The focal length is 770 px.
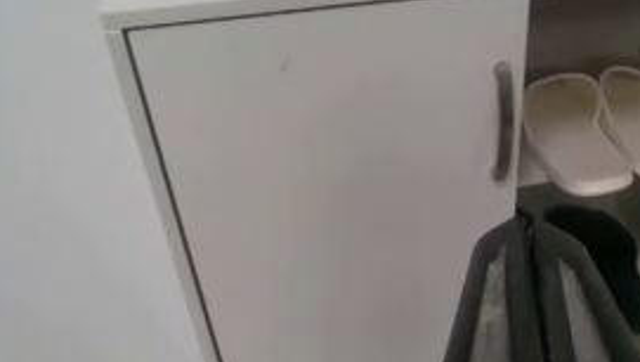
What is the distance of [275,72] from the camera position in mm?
528

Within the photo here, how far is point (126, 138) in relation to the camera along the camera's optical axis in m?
0.885

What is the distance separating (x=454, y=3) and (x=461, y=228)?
0.623ft

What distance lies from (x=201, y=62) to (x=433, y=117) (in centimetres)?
16.2

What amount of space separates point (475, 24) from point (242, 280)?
0.856ft

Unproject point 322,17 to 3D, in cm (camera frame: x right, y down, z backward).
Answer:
(0.4, -10.1, -51.4)

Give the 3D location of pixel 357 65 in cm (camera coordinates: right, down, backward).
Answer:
(2.7, -7.6, -53.4)

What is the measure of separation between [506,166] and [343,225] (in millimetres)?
134

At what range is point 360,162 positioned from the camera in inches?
22.74

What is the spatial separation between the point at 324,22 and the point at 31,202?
52.1cm

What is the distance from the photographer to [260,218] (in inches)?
23.19

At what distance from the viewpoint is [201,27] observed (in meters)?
0.506

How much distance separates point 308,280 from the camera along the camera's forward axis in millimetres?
631

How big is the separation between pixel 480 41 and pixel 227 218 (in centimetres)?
21.9

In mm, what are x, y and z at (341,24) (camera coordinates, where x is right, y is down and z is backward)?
(16, -98, -518)

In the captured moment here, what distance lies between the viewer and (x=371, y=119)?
0.558 metres

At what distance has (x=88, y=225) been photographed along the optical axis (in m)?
0.940

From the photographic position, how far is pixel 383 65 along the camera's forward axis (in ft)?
1.761
